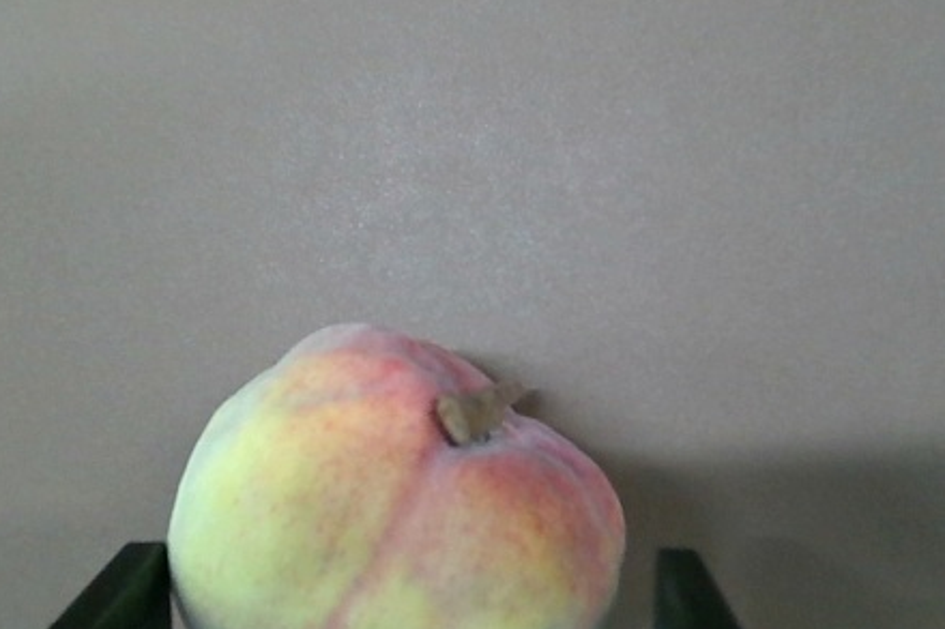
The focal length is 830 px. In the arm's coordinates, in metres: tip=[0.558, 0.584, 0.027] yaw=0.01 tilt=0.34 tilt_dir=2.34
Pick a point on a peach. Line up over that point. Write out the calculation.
Peach: pixel (396, 544)
Where the gripper would land: (421, 567)
Offset right in the image ≈ 0.008 m, after correcting for the viewing angle (in raw pixels, the point is left of the landing spot)
Offset up in the image ≈ 0.013 m
Image right, in the arm's axes = (cos(yaw), sin(yaw)) = (cos(0.01), sin(0.01)) = (1.000, 0.010)
Image up, in the arm's axes = (-sin(yaw), cos(yaw)) = (-0.010, 1.000)
Move = offset right * image right + offset up * image up = 0.008 * (1.000, 0.010) + 0.013 * (-0.010, 1.000) = (0.008, 0.013) m
Goal = tip + move = (0.558, 0.584) + (0.008, 0.013) = (0.566, 0.597) m
Distance to move = sqrt(0.008^2 + 0.013^2) = 0.015 m
Lined up before the move (within 0.02 m)? 0.015 < 0.02, so yes
